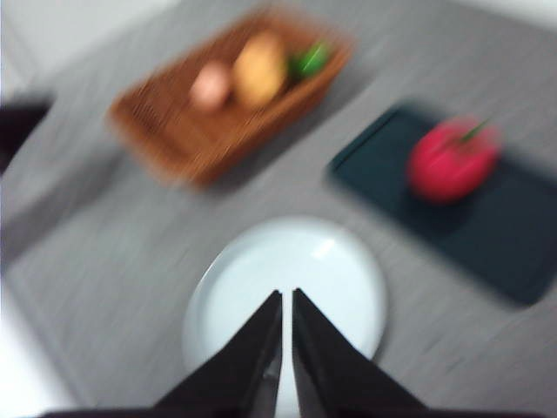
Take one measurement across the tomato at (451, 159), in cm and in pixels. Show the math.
Physical span ≈ 7.6 cm
Edges: (426, 134), (478, 186)
Span in pixels = √((478 − 426)² + (186 − 134)²) = 74 px
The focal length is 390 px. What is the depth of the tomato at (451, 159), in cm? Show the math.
Depth = focal length × physical span ÷ span in pixels = 390 × 7.6 ÷ 74 = 40.1 cm
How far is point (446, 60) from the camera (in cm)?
59.5
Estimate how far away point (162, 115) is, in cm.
56.6
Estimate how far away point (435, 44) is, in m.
0.620
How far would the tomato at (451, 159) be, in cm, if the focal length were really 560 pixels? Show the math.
Depth = focal length × physical span ÷ span in pixels = 560 × 7.6 ÷ 74 = 57.5 cm
